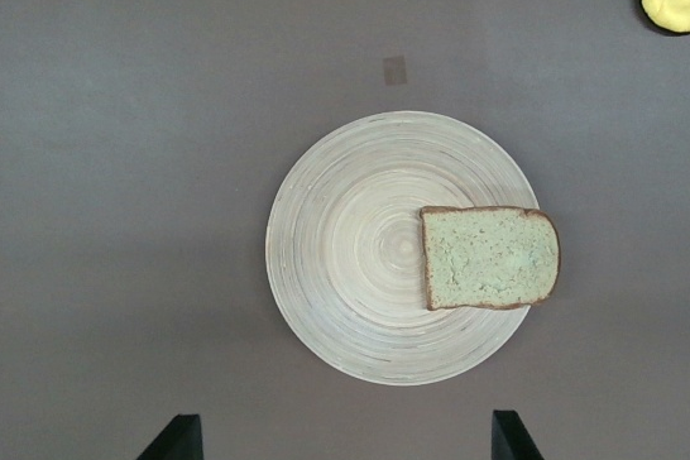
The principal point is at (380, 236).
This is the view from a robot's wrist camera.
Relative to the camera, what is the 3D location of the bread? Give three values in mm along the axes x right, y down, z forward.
(116, 23, 521)
